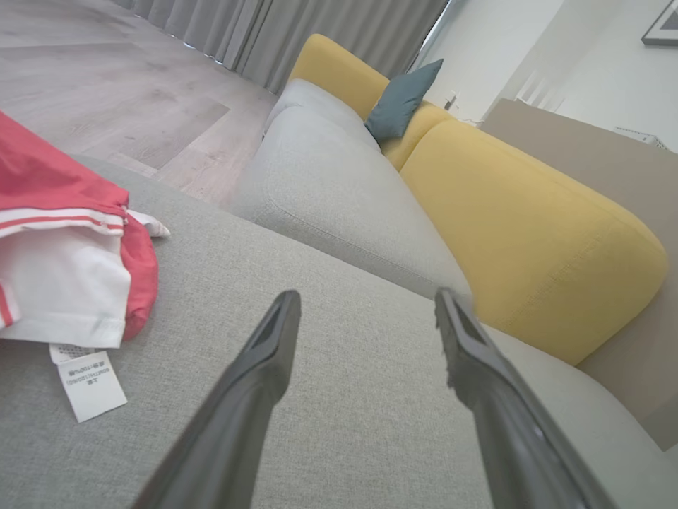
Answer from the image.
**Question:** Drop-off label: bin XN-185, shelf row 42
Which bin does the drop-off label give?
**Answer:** The drop-off label gives bin XN-185.

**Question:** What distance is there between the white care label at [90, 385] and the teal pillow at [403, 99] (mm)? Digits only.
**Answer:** 1946

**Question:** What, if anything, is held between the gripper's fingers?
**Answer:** Nothing

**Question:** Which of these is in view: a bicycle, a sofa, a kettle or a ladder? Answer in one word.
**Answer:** Sofa

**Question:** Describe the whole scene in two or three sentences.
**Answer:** A tilted view shows a light grey sofa with yellow backrests and a teal pillow at its far end. A red and white piece of fabric with a tag lies on the left, and the two dark fingers of a gripper reach in from the bottom. Behind are a pale wood-look floor, grey curtains and a white wall.

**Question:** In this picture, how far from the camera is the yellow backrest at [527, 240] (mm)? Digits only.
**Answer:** 789

